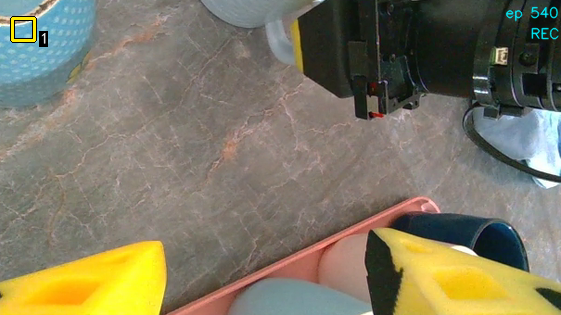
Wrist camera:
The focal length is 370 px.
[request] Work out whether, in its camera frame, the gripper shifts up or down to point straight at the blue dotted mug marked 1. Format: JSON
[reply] {"result": "up"}
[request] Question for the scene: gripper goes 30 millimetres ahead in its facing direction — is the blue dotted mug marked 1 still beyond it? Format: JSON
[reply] {"result": true}
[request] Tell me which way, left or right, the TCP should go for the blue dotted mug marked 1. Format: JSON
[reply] {"result": "left"}
